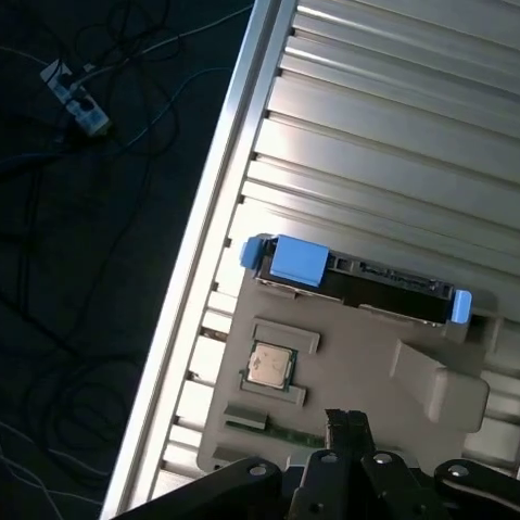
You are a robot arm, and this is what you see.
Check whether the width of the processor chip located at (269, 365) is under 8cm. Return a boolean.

true

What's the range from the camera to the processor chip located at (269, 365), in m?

0.354m

